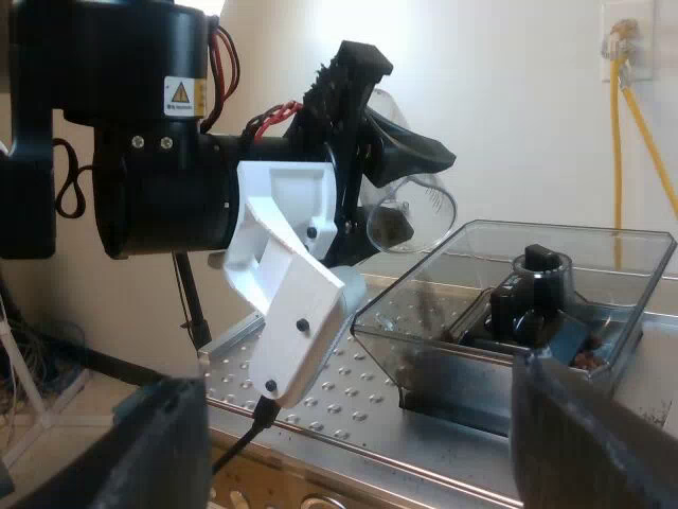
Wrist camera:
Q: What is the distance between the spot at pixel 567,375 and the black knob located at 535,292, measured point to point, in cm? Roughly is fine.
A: 31
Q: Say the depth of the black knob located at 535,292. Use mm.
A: 397
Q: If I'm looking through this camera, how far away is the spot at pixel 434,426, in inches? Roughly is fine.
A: 14
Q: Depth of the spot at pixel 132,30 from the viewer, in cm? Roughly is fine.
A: 27
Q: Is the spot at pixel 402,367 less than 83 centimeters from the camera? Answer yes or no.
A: Yes.
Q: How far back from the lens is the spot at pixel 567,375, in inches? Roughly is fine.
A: 4
